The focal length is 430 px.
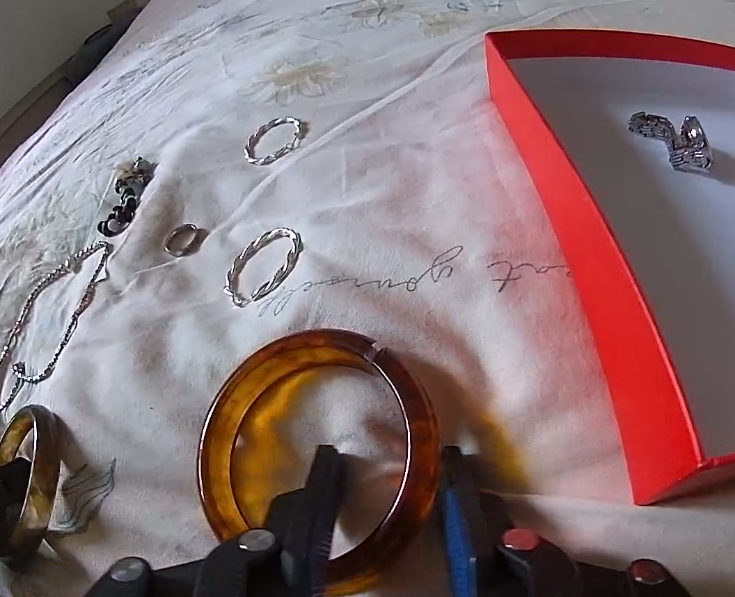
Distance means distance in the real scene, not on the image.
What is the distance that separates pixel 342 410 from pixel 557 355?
62mm

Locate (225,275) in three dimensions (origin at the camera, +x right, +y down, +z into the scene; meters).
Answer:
(-0.062, -0.011, 0.180)

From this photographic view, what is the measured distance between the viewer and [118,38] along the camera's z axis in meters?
1.336

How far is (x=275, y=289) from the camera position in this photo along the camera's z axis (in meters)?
0.160

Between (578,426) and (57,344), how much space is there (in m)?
0.244

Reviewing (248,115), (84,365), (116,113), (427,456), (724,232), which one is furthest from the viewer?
(116,113)

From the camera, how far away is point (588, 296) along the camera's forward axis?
10.8 centimetres

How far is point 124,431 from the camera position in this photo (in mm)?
136

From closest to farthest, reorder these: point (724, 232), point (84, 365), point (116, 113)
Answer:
point (724, 232) < point (84, 365) < point (116, 113)

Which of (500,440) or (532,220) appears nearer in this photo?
(500,440)

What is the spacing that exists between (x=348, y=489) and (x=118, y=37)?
1.992 metres

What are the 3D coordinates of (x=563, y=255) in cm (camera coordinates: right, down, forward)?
(6.3, -1.5, 12.8)

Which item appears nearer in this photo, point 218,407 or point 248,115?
point 218,407

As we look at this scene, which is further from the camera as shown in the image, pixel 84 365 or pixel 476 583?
pixel 84 365

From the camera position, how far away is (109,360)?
0.162 m

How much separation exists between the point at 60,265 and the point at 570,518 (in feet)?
1.056

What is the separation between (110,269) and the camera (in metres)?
0.212

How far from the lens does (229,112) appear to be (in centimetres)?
28.4

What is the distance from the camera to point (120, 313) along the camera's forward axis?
183mm

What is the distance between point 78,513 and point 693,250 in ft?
0.798

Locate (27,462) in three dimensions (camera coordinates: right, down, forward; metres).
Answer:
(-0.149, 0.064, 0.132)

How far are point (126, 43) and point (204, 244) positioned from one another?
135.9cm

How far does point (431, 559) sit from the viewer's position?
0.087m
